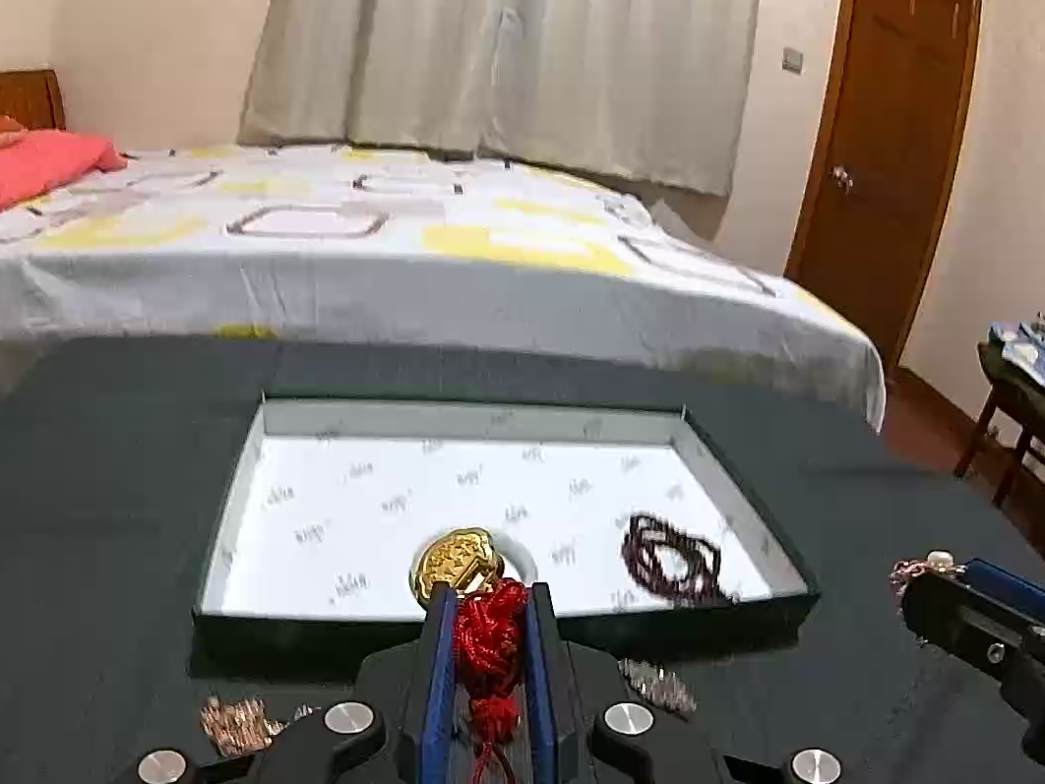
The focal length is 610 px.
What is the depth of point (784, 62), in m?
1.69
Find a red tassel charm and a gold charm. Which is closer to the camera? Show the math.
Red tassel charm: at (488, 650), depth: about 11.2 cm
Gold charm: at (461, 557), depth: about 13.5 cm
Compare the depths: 11.2 < 13.5
Closer: red tassel charm
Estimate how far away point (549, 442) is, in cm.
46.0
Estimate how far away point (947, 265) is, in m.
2.08
